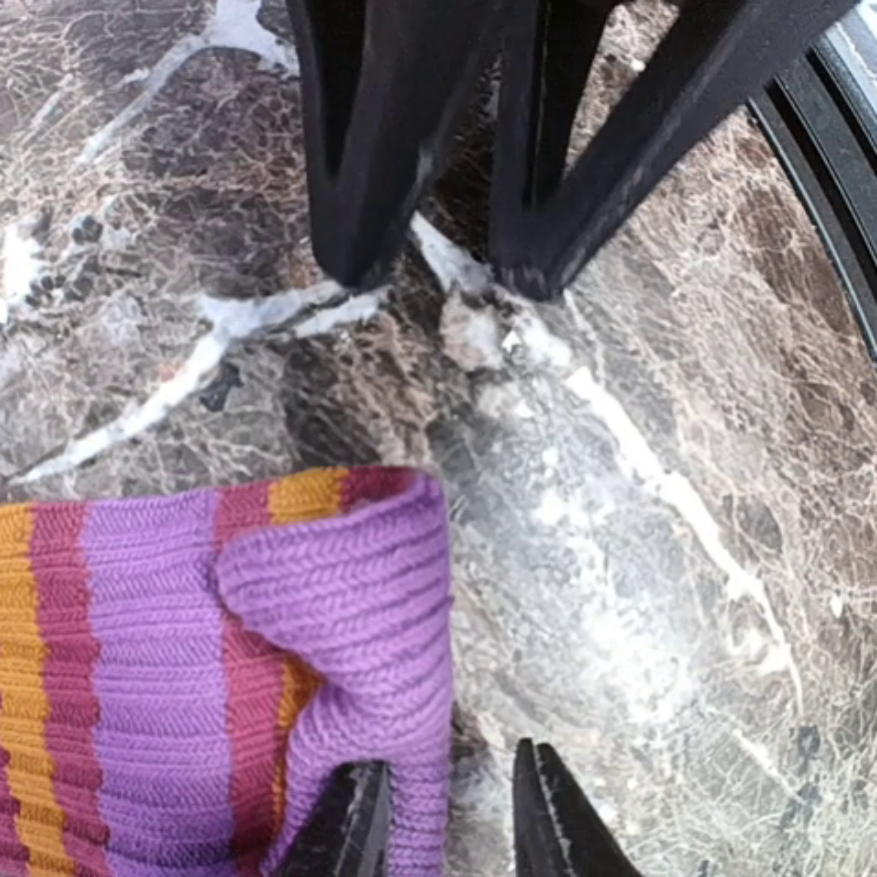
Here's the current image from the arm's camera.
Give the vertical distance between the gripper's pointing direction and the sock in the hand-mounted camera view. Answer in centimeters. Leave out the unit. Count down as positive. -1.9
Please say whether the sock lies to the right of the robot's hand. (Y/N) N
